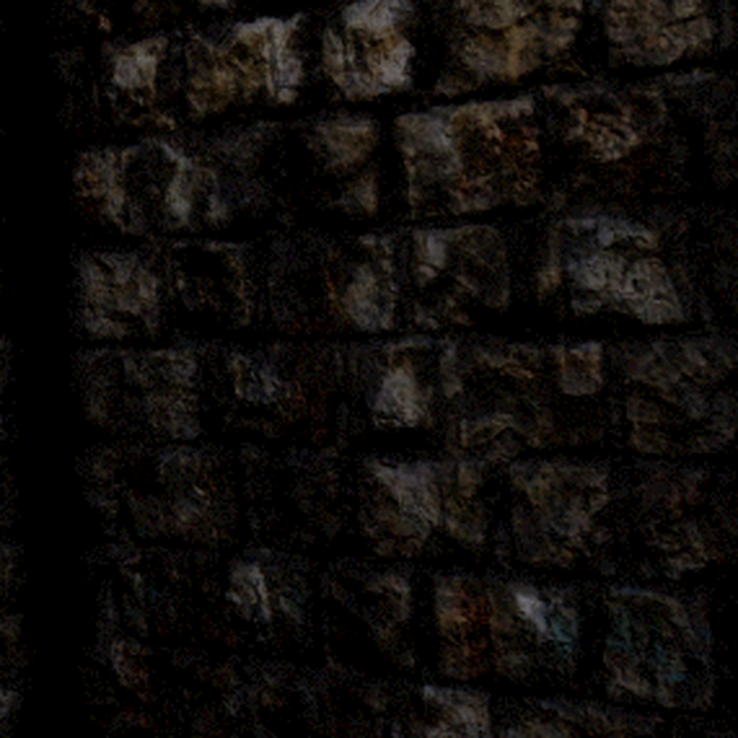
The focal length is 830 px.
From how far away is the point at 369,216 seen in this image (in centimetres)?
344

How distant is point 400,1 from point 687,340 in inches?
69.5

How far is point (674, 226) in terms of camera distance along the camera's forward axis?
303cm

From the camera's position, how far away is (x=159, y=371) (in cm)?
384

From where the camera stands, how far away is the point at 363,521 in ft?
11.6

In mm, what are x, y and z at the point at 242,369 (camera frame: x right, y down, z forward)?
(-567, -3, 3692)

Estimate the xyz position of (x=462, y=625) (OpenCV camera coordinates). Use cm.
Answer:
(38, 105, 341)

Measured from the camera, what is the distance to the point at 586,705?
3.25m

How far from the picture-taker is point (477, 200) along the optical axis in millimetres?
3280

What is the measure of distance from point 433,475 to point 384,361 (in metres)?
0.51

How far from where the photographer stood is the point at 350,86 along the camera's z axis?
343cm

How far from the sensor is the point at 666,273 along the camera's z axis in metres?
3.05

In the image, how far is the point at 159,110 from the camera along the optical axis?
3.76 m

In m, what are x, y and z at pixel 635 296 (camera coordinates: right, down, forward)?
(1.00, -0.27, 3.10)

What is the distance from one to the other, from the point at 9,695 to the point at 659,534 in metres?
3.00

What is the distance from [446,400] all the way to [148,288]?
1.50m
